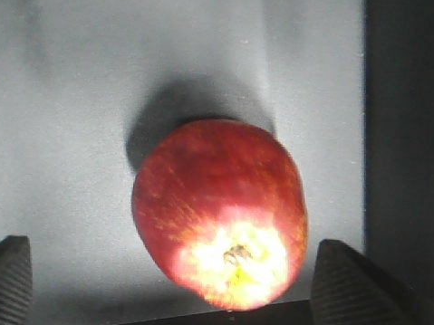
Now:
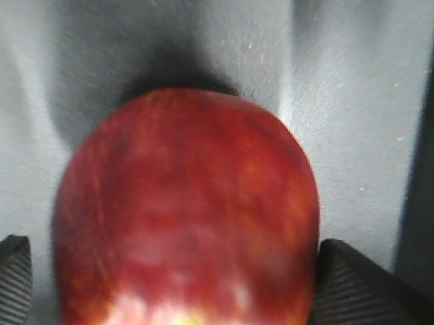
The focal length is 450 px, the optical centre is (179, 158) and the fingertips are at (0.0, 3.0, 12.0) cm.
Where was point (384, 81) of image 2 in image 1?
[335, 121]
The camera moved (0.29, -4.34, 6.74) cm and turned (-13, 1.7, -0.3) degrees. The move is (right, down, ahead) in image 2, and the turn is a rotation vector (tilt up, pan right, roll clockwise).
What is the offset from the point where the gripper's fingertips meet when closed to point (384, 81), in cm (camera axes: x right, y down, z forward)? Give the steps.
In image 1: (335, 121)
Lens distortion: small
Corrected for the turn = (335, 121) rotated by (13, -1.7, 0.3) degrees = (327, 16)
Disparity in y = 16 - 81 = -65 px
Pixels from centre = 16 - 158 = -142 px
Depth = (focal length × move down - pixels from centre × move ahead) / disparity = (450 × (-4.34) - (-142) × 6.74) / (-65) = (-1953 - (-957.08)) / (-65) = -995.92 / (-65) = 15.3 cm
Right of the camera = (x - centre x) × depth / focal length = (384 - 179) × 15.3 / 450 = 7.0 cm
Down from the camera = (y - centre y) × depth / focal length = (81 - 158) × 15.3 / 450 = -2.6 cm
From the fingertips = (right, down, depth) - fingertips = (7.0, -2.6, 15.3) - (0.0, 3.0, 12.0) = (7.0, -5.6, 3.3) cm
Would the fingertips close on that exact spot? no
